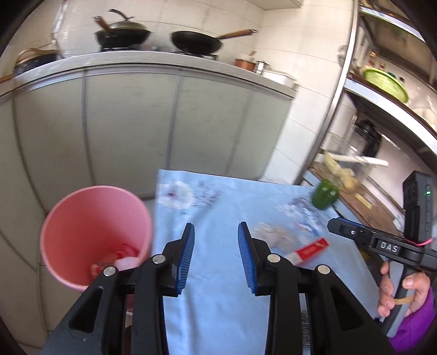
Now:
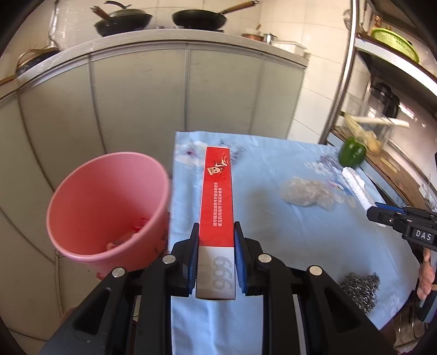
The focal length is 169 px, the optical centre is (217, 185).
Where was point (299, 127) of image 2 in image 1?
[280, 157]
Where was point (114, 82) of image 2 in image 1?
[105, 101]
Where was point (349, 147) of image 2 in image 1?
[322, 190]
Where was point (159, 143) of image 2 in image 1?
[143, 165]
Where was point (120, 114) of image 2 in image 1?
[108, 133]
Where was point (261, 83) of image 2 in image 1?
[247, 113]
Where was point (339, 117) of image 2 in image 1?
[318, 154]
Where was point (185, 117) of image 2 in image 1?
[170, 142]
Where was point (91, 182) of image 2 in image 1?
[80, 209]
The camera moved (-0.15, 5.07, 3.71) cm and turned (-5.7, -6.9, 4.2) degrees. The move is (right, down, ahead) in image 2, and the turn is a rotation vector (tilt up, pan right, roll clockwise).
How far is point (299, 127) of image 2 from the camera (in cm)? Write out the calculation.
In image 1: (280, 157)
Lens distortion: too large to triangulate
Estimated depth: about 102.9 cm
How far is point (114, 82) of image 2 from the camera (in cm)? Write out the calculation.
In image 1: (105, 101)
Lens distortion: too large to triangulate
Estimated depth: about 46.3 cm
